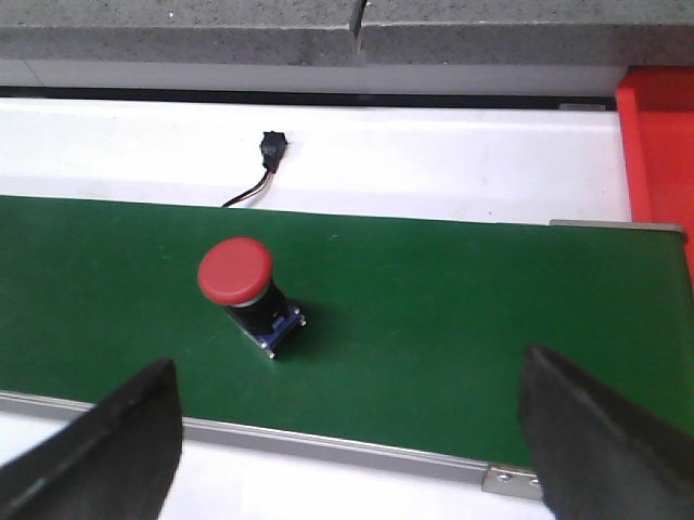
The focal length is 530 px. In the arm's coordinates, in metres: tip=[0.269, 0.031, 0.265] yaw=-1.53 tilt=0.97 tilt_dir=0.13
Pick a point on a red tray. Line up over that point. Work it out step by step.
Red tray: pixel (654, 94)
Spot straight below the gripper: below the image
Error right in the image ≈ 0.223 m
Error up in the image ≈ 0.311 m
Image right, in the arm's axes = (cos(yaw), sin(yaw)) = (cos(-1.53), sin(-1.53)) = (0.041, -0.999)
Image up, in the arm's axes = (-sin(yaw), cos(yaw)) = (0.999, 0.041)
Move = error right × image right + error up × image up = 0.223 × (0.041, -0.999) + 0.311 × (0.999, 0.041) = (0.320, -0.210) m
Target = tip + move = (0.269, 0.031) + (0.320, -0.210) = (0.589, -0.179) m
Length of the move = √(0.320² + (-0.210)²) = 0.383 m
Already lined up (within 0.02 m)? 0.383 ≥ 0.02, so no
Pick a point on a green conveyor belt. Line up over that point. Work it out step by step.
Green conveyor belt: pixel (425, 309)
Spot straight below the gripper: below the image
Error right in the image ≈ 0.021 m
Error up in the image ≈ 0.111 m
Image right, in the arm's axes = (cos(yaw), sin(yaw)) = (cos(-1.53), sin(-1.53)) = (0.041, -0.999)
Image up, in the arm's axes = (-sin(yaw), cos(yaw)) = (0.999, 0.041)
Move = error right × image right + error up × image up = 0.021 × (0.041, -0.999) + 0.111 × (0.999, 0.041) = (0.112, -0.016) m
Target = tip + move = (0.269, 0.031) + (0.112, -0.016) = (0.381, 0.015) m
Length of the move = √(0.112² + (-0.016)²) = 0.113 m
Already lined up (within 0.02 m)? 0.113 ≥ 0.02, so no
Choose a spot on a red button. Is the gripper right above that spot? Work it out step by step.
Red button: pixel (234, 273)
Spot straight below the gripper: below the image
Error right in the image ≈ -0.067 m
Error up in the image ≈ 0.093 m
Image right, in the arm's axes = (cos(yaw), sin(yaw)) = (cos(-1.53), sin(-1.53)) = (0.041, -0.999)
Image up, in the arm's axes = (-sin(yaw), cos(yaw)) = (0.999, 0.041)
Move = error right × image right + error up × image up = -0.067 × (0.041, -0.999) + 0.093 × (0.999, 0.041) = (0.090, 0.071) m
Target = tip + move = (0.269, 0.031) + (0.090, 0.071) = (0.359, 0.102) m
Length of the move = √(0.090² + 0.071²) = 0.115 m
Lined up (within 0.02 m)? 0.115 ≥ 0.02, so no
